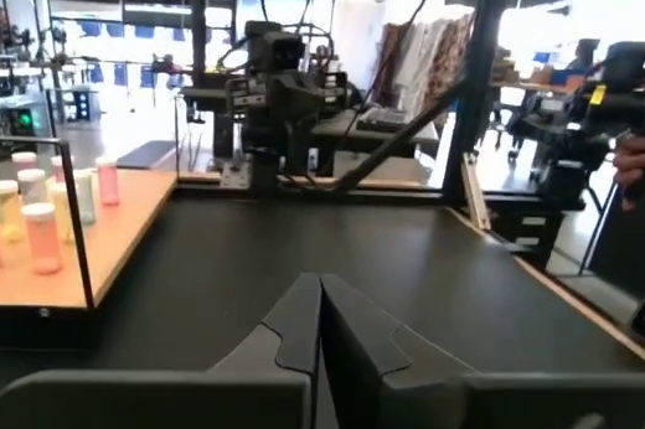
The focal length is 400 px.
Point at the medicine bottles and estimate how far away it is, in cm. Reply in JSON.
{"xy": [40, 236], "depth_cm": 35.2}
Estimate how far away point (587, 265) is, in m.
2.521
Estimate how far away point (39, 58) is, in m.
4.302
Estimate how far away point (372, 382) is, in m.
0.063
